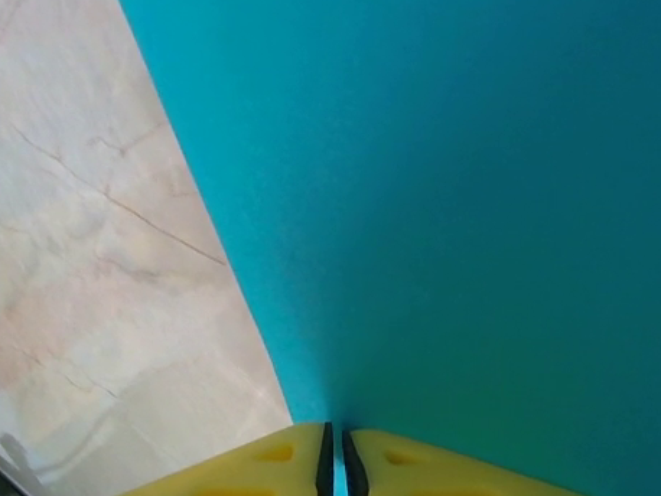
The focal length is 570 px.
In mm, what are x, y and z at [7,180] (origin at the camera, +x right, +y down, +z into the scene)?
(-76, -16, 132)

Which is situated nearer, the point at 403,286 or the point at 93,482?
the point at 403,286

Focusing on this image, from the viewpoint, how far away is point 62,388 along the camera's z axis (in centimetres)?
19.0

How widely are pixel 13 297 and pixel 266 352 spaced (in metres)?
0.117

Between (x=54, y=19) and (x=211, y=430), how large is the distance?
8.8cm

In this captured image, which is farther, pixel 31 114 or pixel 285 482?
pixel 31 114

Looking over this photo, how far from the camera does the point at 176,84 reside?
7.7 centimetres

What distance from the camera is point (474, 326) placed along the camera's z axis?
0.063m

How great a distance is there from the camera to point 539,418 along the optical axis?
63mm

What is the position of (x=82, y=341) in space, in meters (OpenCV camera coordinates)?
(-0.067, 0.025, 0.153)

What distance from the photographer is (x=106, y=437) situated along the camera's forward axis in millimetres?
186

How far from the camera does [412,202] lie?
60 mm

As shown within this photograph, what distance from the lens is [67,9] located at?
3.33 inches

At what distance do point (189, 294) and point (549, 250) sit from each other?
69mm

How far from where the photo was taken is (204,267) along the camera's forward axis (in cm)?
9.6

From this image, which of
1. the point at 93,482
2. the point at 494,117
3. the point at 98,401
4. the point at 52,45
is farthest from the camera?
the point at 93,482

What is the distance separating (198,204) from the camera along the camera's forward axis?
0.288 ft

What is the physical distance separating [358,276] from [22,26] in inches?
2.89

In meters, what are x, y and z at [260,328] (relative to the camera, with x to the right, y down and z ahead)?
(-0.011, 0.013, 0.094)

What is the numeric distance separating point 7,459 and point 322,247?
1.185 ft

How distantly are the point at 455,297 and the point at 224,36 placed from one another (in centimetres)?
4.0

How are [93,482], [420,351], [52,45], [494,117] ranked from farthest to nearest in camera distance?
1. [93,482]
2. [52,45]
3. [420,351]
4. [494,117]
